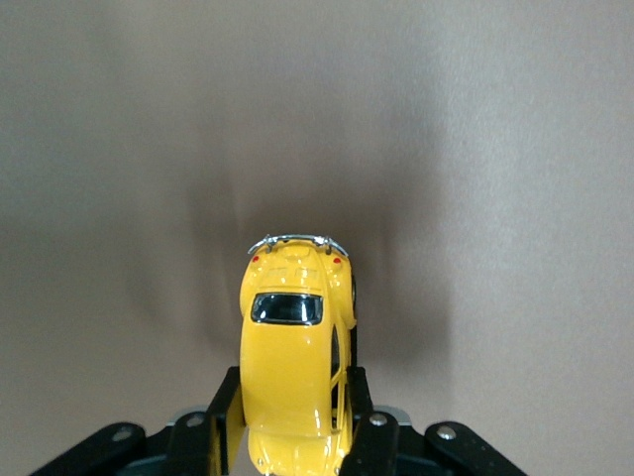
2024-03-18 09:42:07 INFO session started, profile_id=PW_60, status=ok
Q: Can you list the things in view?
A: There is a yellow toy car held between black gripper fingers, above a plain greyish surface.
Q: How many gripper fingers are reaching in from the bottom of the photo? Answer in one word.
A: Two
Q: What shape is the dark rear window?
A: It is a wide rectangle with rounded corners.
Q: Give the depth of the car near (293, 357) relative to the camera. Reply in plain English.
A: Looks like 13.1 centimeters.
Q: Kindly provide the distance between the point at (21, 76) and the car near (293, 357). Reply in plain English.
A: Roughly 16.8 centimeters.
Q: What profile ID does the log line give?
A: The log line gives the profile ID as PW_60.
